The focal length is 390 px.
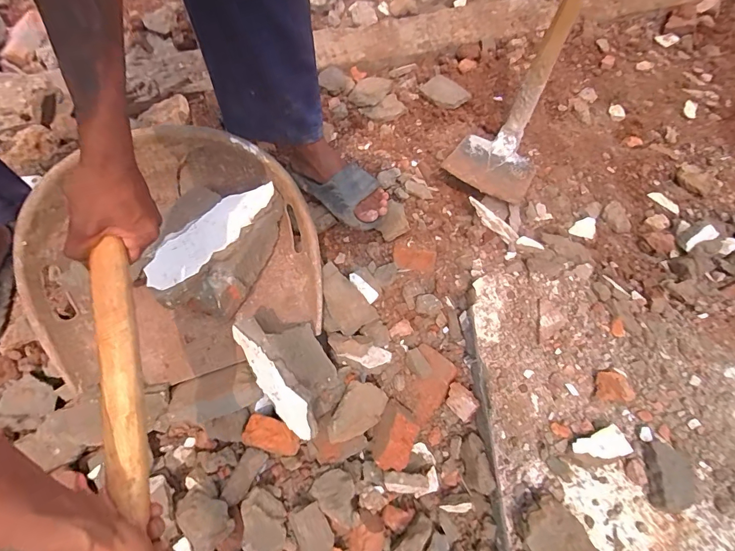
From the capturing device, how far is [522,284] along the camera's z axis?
661 millimetres

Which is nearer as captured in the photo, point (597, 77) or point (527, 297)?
point (527, 297)

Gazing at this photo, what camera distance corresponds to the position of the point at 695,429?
56.9 cm

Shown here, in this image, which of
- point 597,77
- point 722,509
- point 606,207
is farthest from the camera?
point 597,77

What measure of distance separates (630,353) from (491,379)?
234mm

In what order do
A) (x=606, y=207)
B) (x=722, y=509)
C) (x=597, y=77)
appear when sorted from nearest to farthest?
1. (x=722, y=509)
2. (x=606, y=207)
3. (x=597, y=77)

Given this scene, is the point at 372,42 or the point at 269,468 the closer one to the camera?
the point at 269,468

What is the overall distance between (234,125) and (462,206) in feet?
1.44

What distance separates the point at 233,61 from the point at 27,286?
1.472ft

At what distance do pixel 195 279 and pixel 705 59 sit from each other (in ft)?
4.91

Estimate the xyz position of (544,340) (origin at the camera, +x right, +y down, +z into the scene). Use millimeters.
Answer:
(281, 103, 615)

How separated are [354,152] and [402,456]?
2.005 ft

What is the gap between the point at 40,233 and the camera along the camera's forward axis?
2.012 feet

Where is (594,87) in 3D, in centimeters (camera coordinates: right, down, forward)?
(60.2, -49.7, 99.5)

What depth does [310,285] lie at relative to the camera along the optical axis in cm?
67.9

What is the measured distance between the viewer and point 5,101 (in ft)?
2.77

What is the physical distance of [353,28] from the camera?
1.05m

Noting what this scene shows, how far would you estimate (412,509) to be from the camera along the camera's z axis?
59.9 centimetres

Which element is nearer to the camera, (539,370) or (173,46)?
(539,370)

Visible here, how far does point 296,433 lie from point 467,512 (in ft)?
0.90

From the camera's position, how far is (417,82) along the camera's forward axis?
98.5 cm

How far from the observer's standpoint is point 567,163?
853mm

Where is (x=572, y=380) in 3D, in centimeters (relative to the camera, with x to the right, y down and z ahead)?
(31.3, 16.0, 59.1)
